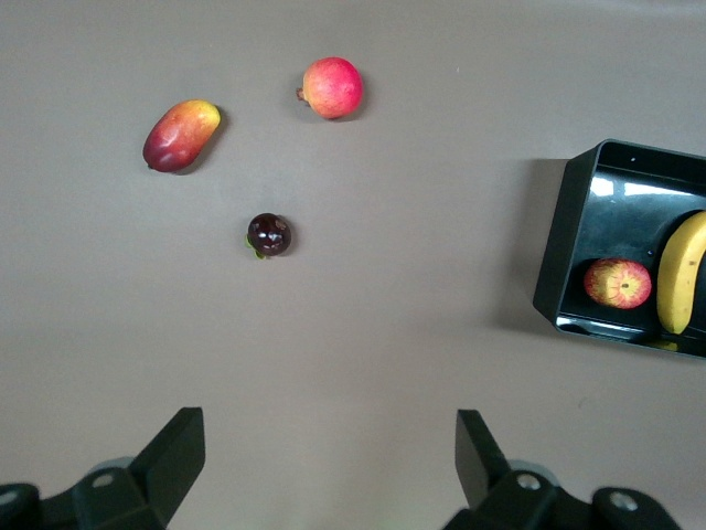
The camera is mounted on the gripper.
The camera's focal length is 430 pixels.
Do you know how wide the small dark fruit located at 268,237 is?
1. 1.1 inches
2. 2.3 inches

2

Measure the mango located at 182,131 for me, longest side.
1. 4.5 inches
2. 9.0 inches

1

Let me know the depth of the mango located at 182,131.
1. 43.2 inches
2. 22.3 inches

2

